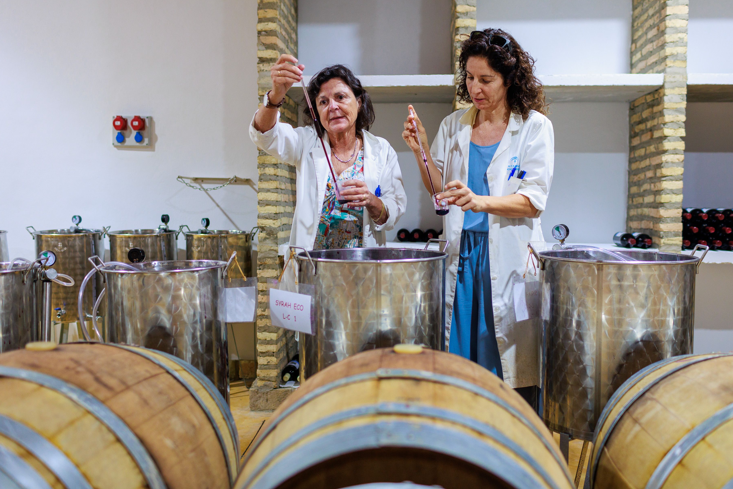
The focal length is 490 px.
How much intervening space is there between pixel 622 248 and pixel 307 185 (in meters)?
1.59

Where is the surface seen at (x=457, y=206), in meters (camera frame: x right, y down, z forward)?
(0.34, -0.14, 1.82)

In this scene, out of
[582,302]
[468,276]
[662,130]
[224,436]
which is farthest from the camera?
[662,130]

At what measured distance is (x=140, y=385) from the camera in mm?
841

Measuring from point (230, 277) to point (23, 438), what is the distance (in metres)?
2.14

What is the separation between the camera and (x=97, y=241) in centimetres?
321

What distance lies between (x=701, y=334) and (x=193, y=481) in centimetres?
375

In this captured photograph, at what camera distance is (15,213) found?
3897mm

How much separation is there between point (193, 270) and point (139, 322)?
0.19m

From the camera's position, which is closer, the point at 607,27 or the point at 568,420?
the point at 568,420

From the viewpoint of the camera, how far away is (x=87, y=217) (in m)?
3.83

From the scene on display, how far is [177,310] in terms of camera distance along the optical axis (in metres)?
1.23

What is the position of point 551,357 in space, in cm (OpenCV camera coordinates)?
(50, 30, 130)

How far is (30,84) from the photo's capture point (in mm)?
3820

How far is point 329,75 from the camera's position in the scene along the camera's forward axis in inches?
86.9

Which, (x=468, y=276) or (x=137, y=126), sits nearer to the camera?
(x=468, y=276)

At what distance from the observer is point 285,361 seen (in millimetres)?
3191

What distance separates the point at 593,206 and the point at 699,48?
1.30 meters

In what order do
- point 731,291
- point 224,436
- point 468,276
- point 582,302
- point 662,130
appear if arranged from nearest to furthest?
point 224,436
point 582,302
point 468,276
point 662,130
point 731,291

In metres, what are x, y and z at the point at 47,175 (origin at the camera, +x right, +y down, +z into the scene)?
(-2.46, -0.54, 3.85)

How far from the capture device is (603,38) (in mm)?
3422

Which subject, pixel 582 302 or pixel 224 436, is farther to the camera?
pixel 582 302

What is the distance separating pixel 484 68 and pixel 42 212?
3618 mm
